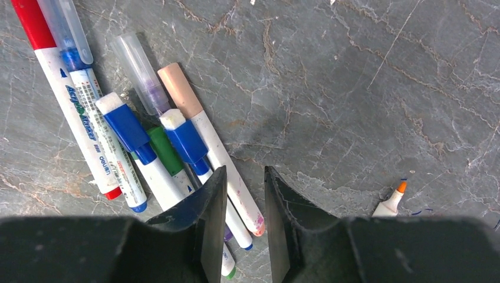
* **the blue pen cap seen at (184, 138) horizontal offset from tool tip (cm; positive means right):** -3.3
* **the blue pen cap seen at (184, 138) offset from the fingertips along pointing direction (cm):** 0.6
